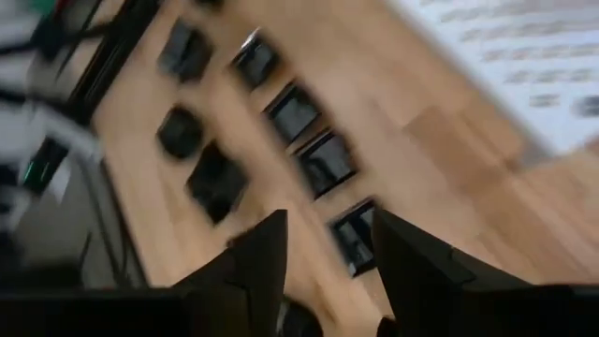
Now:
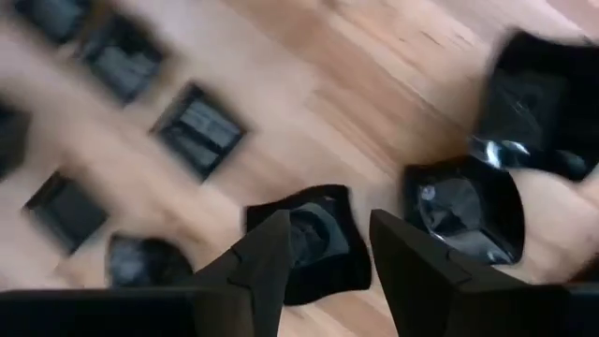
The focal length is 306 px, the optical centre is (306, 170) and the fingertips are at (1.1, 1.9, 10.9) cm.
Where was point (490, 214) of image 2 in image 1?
out of view
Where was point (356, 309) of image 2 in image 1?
out of view
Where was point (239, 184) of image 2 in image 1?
[383, 292]
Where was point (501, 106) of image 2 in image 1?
out of view
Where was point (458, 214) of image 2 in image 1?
out of view
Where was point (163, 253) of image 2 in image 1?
[309, 321]
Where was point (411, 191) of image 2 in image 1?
out of view
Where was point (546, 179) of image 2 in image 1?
out of view
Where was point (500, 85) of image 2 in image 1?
out of view
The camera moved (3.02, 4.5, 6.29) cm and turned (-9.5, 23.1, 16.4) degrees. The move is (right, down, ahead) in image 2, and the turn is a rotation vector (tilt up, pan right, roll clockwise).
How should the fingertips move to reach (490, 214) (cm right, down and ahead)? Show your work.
In image 1: out of view, so can't triangulate
Estimated depth ~ 21.3 cm
Right of the camera ~ 13.0 cm
Down from the camera ~ 3.2 cm
Offset = (right, down, depth) - fingertips = (13.0, 3.2, 21.3) - (1.1, 1.9, 10.9) = (11.9, 1.3, 10.4) cm
Is that point where the fingertips would close? no
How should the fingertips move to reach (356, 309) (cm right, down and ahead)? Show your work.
In image 1: out of view, so can't triangulate
Estimated depth ~ 26.3 cm
Right of the camera ~ 4.3 cm
Down from the camera ~ 12.1 cm
Offset = (right, down, depth) - fingertips = (4.3, 12.1, 26.3) - (1.1, 1.9, 10.9) = (3.2, 10.2, 15.4) cm
Is that point where the fingertips would close? no
